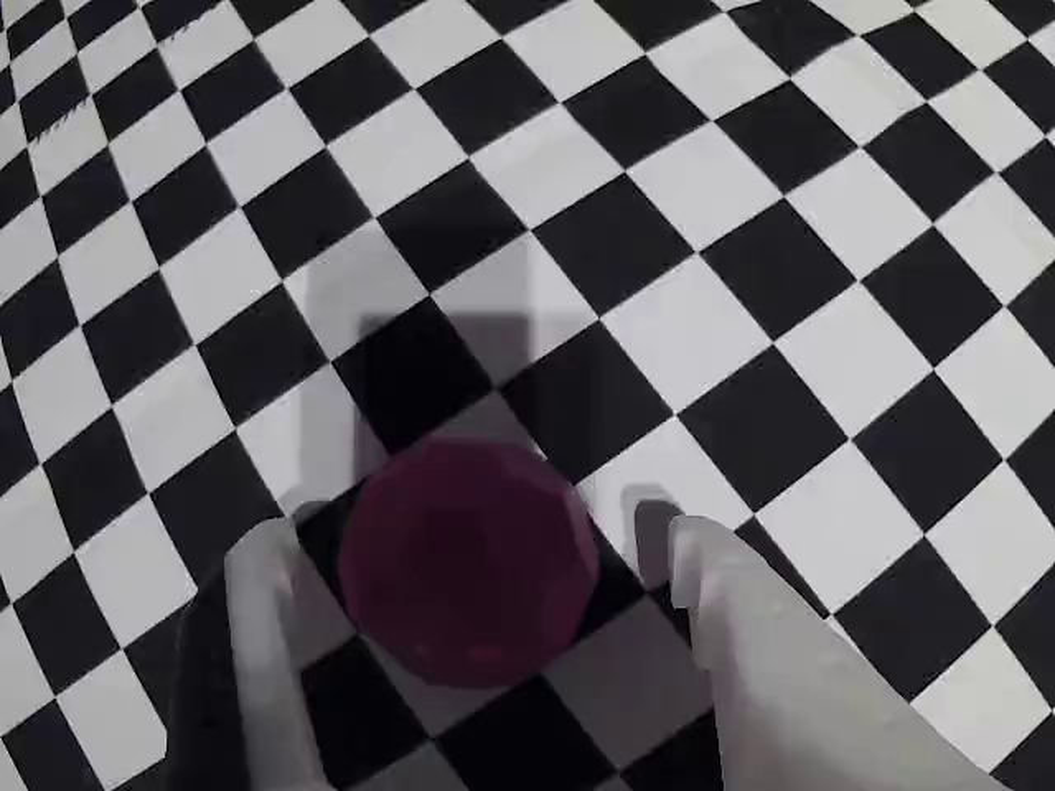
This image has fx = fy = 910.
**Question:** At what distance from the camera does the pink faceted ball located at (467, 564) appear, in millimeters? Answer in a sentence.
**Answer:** From the lens, the pink faceted ball located at (467, 564) is about 107 millimeters away.

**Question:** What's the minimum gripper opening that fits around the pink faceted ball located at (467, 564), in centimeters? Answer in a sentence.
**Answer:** The pink faceted ball located at (467, 564) is approximately 3.1 centimeters in width.

